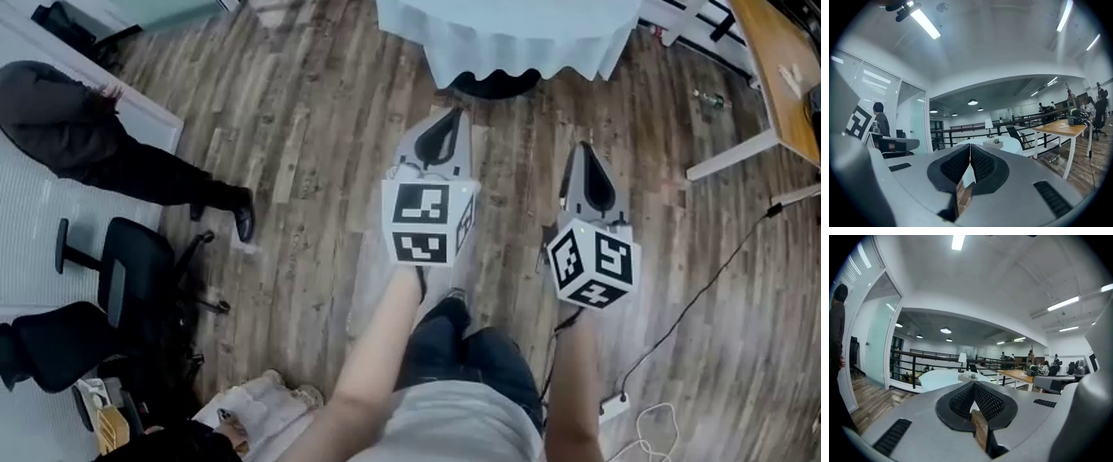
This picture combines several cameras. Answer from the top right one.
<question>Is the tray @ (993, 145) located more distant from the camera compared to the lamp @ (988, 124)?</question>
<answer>No.</answer>
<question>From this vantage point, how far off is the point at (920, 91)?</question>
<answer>Approximately 192.9 cm.</answer>
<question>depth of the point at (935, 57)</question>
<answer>Approximately 168.1 cm.</answer>
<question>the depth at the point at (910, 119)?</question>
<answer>Approximately 206.5 cm.</answer>
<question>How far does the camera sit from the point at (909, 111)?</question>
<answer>Approximately 214.6 cm.</answer>
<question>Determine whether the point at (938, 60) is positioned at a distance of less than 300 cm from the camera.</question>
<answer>Yes.</answer>
